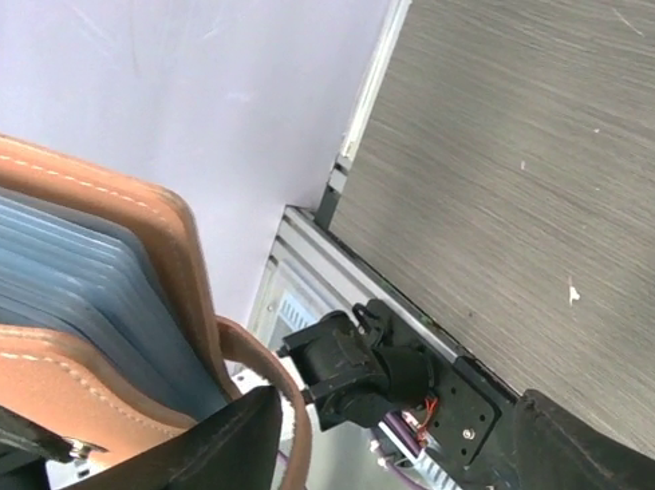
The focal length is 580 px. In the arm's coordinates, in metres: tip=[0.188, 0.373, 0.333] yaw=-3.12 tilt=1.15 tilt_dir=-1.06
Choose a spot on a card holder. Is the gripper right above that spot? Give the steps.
Card holder: pixel (26, 267)
Spot straight below the gripper: (392, 398)
Offset right in the picture ≈ 0.017 m (as if seen from straight overhead; perspective puts the point's pixel left of the landing spot)
Offset up in the picture ≈ 0.023 m
Picture right, in the arm's axes = (cos(yaw), sin(yaw)) = (cos(-3.12), sin(-3.12)) = (-1.000, -0.022)
Picture up, in the arm's axes = (-sin(yaw), cos(yaw)) = (0.022, -1.000)
Move = offset right · picture right + offset up · picture up = 0.017 · (-1.000, -0.022) + 0.023 · (0.022, -1.000) = (-0.016, -0.023) m
New position = tip + move = (0.188, 0.373) + (-0.016, -0.023) = (0.172, 0.350) m
Distance to move = √((-0.016)² + (-0.023)²) = 0.028 m
Lined up (within 0.02 m)? 0.028 ≥ 0.02, so no
